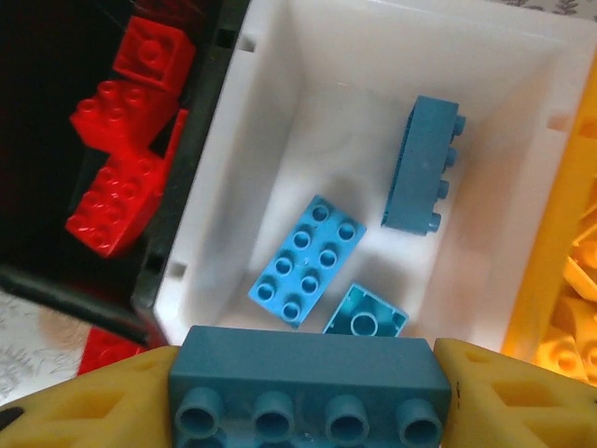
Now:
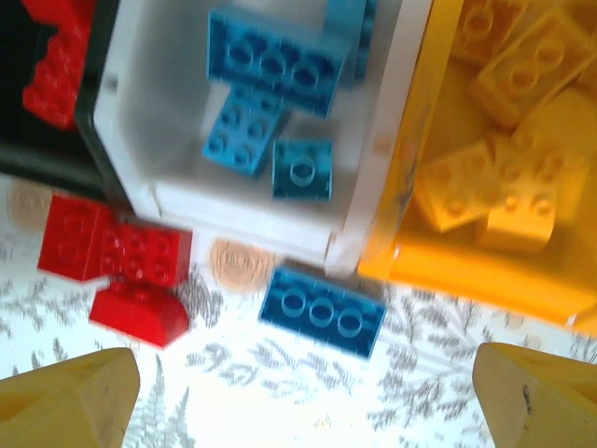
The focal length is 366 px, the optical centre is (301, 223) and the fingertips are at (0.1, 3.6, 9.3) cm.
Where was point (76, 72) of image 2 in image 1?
[126, 201]
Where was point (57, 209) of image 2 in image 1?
[95, 343]
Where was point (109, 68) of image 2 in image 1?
[176, 256]
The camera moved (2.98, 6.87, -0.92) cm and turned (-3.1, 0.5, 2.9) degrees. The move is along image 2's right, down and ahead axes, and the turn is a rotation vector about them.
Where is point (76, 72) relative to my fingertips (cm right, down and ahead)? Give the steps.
Match in image 1: (126, 201)
Lens distortion: small
With the camera's turn undone = (126, 201) rotated by (3.1, -0.5, -2.9) degrees = (120, 190)
Shift in y = 190 − 72 = 118 px
Pixels from centre = 190 − 223 = -33 px
Depth = (focal length × move down − pixels from centre × move ahead) / shift = (366 × 6.87 − (-33) × (-0.92)) / 118 = (2514.42 − 30.36) / 118 = 2484.06 / 118 = 21.1 cm
Right of the camera ≈ -13.2 cm
Down from the camera ≈ -8.8 cm
From the fingertips = (right, down, depth) − fingertips = (-13.2, -8.8, 21.1) − (0.1, 3.6, 9.3) = (-13.3, -12.4, 11.8) cm
Between the fingers? no
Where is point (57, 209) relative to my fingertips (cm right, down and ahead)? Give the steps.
Match in image 1: (95, 343)
Lens distortion: small
With the camera's turn undone = (95, 343) rotated by (3.1, -0.5, -2.9) degrees = (100, 332)
Shift in y = 332 − 209 = 123 px
Pixels from centre = 332 − 223 = 109 px
Depth = (focal length × move down − pixels from centre × move ahead) / shift = (366 × 6.87 − 109 × (-0.92)) / 123 = (2514.42 − (-100.28)) / 123 = 2614.7 / 123 = 21.3 cm
Right of the camera ≈ -14.4 cm
Down from the camera ≈ -0.8 cm
From the fingertips = (right, down, depth) − fingertips = (-14.4, -0.8, 21.3) − (0.1, 3.6, 9.3) = (-14.5, -4.4, 12.0) cm
Between the fingers? no
